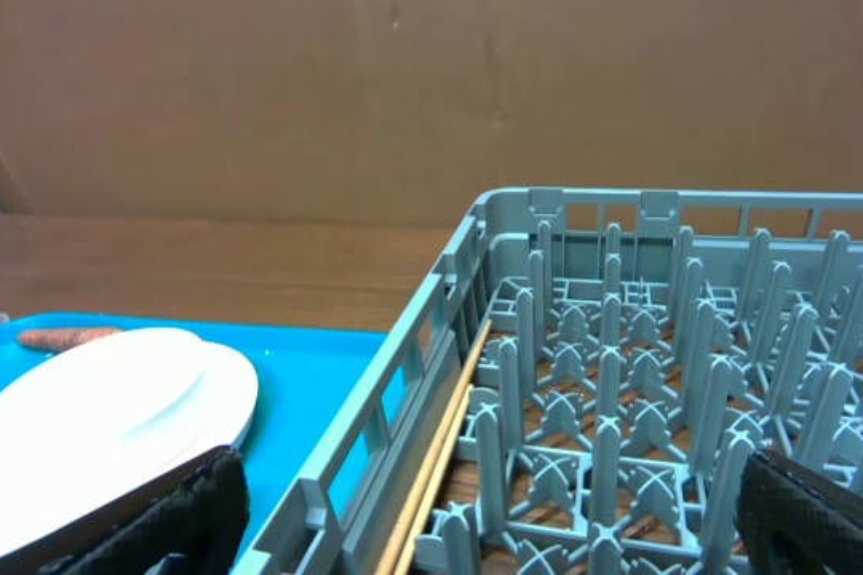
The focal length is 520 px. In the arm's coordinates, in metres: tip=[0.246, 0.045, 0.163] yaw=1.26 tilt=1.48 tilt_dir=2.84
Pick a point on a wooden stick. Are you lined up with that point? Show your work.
Wooden stick: pixel (437, 457)
Going straight down, the gripper lands: below the picture
Offset right in the picture ≈ -0.041 m
Offset up in the picture ≈ 0.142 m
Picture right, in the arm's axes = (cos(yaw), sin(yaw)) = (cos(1.26), sin(1.26)) = (0.306, 0.952)
Picture up, in the arm's axes = (-sin(yaw), cos(yaw)) = (-0.952, 0.306)
Move = offset right × picture right + offset up × picture up = -0.041 × (0.306, 0.952) + 0.142 × (-0.952, 0.306) = (-0.148, 0.004) m
Goal = tip + move = (0.246, 0.045) + (-0.148, 0.004) = (0.098, 0.049) m
Distance to move = √((-0.148)² + 0.004²) = 0.148 m
Lined up (within 0.02 m)? 0.148 ≥ 0.02, so no
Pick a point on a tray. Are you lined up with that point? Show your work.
Tray: pixel (309, 361)
Going straight down, the gripper lands: below the picture
Offset right in the picture ≈ -0.159 m
Offset up in the picture ≈ 0.266 m
Picture right, in the arm's axes = (cos(yaw), sin(yaw)) = (cos(1.26), sin(1.26)) = (0.306, 0.952)
Picture up, in the arm's axes = (-sin(yaw), cos(yaw)) = (-0.952, 0.306)
Move = offset right × picture right + offset up × picture up = -0.159 × (0.306, 0.952) + 0.266 × (-0.952, 0.306) = (-0.302, -0.070) m
Goal = tip + move = (0.246, 0.045) + (-0.302, -0.070) = (-0.056, -0.025) m
Distance to move = √((-0.302)² + (-0.070)²) = 0.310 m
Lined up (within 0.02 m)? 0.310 ≥ 0.02, so no
